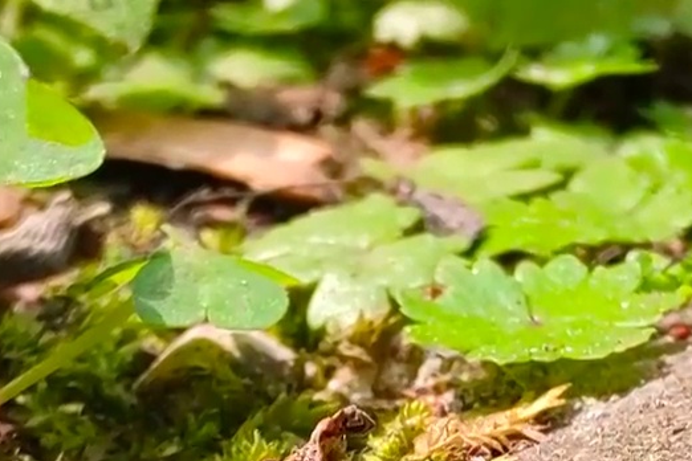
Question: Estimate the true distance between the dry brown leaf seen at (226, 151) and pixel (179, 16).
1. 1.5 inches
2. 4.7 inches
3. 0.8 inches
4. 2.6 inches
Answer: 3

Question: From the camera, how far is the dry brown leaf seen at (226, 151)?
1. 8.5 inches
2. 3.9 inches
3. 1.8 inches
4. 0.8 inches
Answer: 2

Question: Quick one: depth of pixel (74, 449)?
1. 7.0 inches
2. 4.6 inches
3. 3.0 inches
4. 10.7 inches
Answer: 3

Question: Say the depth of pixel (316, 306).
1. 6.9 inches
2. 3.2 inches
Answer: 2

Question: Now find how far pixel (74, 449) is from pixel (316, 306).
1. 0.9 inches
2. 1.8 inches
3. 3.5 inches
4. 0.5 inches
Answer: 4

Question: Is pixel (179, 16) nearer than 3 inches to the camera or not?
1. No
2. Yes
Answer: 1

